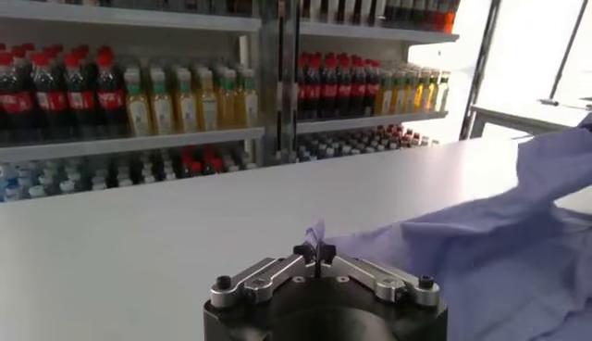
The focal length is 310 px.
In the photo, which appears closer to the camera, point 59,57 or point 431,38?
point 59,57

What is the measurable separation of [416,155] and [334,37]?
1.005 metres

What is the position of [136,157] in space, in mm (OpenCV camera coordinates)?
(-617, -71, 1173)

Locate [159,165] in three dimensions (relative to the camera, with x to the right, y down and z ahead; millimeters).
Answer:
(-514, -38, 1145)

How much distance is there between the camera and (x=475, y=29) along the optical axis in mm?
2194

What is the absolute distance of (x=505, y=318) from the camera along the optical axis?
280 mm

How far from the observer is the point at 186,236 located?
0.383 m

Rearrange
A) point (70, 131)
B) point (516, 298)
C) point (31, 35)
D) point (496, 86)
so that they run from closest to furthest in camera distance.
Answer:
point (516, 298) → point (70, 131) → point (31, 35) → point (496, 86)

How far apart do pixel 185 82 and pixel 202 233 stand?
73.7cm

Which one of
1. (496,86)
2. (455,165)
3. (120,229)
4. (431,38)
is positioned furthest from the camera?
(496,86)

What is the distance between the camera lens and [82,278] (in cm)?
31.0

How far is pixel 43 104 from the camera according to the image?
0.832 m

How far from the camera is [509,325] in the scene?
0.897 ft

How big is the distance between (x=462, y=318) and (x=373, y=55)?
1.591 meters

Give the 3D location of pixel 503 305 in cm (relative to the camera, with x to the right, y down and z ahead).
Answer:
(20.0, 12.5, 29.1)

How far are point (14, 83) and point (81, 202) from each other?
0.617m

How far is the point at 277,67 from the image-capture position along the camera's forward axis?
0.993 m

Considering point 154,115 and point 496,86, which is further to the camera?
point 496,86

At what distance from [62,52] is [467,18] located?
7.765 ft

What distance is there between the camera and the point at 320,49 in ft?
4.849

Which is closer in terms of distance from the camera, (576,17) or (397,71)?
(397,71)

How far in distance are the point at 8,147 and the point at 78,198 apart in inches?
23.34

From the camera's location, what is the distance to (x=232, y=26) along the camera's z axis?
966mm
